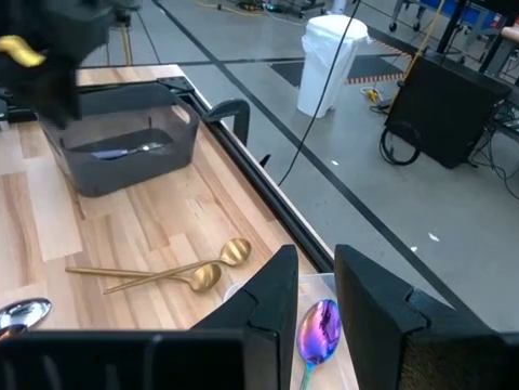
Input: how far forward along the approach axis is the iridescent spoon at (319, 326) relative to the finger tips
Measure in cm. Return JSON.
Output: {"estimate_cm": 20}
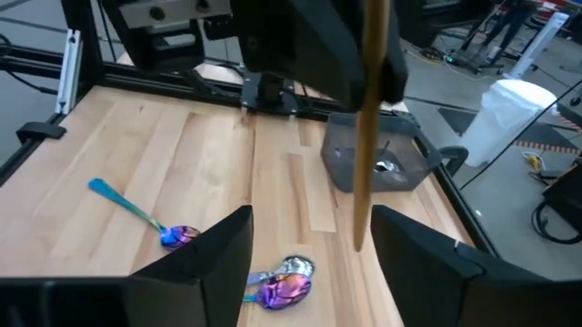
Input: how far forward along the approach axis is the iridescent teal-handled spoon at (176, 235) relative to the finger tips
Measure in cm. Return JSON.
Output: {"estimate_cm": 23}
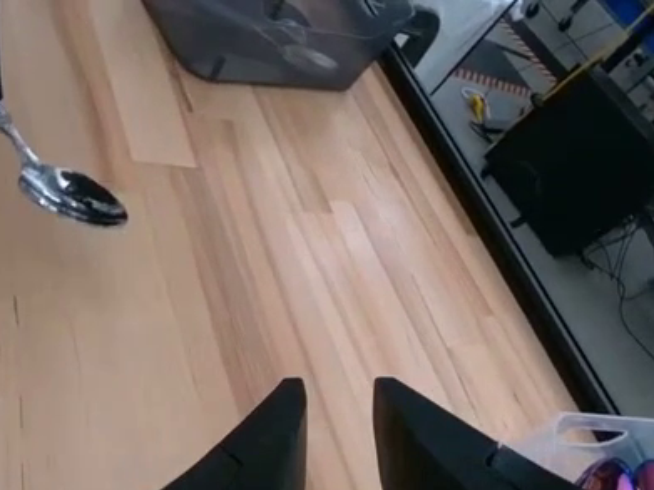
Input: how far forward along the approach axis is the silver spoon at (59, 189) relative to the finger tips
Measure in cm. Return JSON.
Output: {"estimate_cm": 13}
